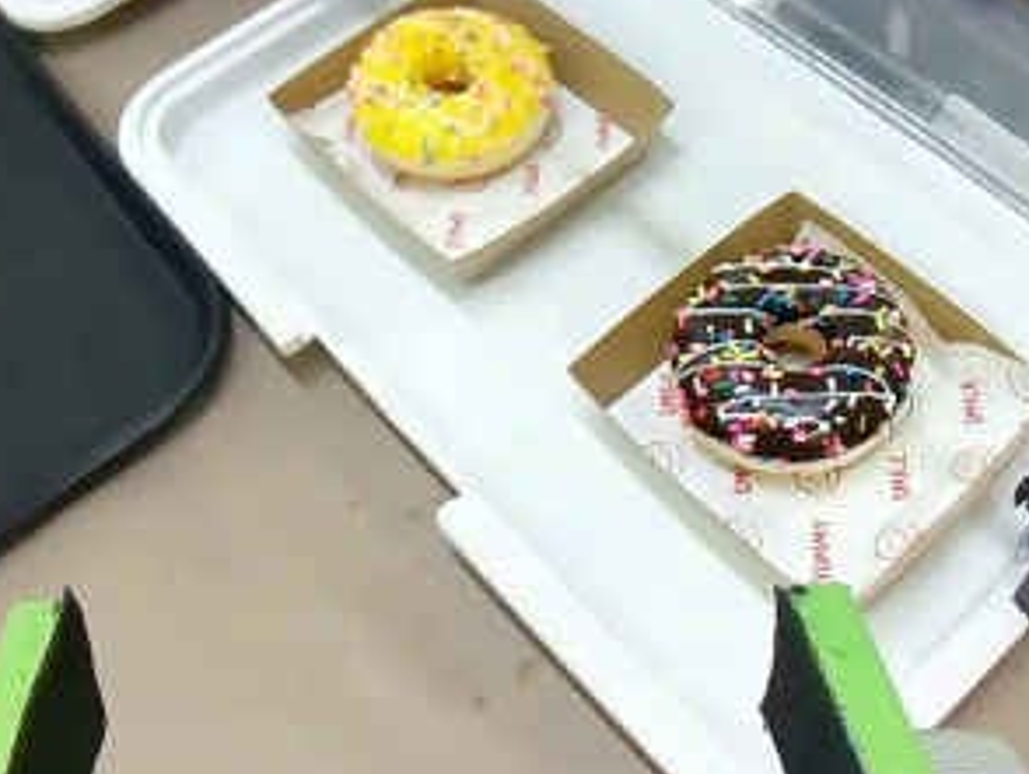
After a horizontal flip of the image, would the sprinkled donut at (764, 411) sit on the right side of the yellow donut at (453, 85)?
No.
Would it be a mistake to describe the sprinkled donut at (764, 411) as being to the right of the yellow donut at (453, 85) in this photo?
No.
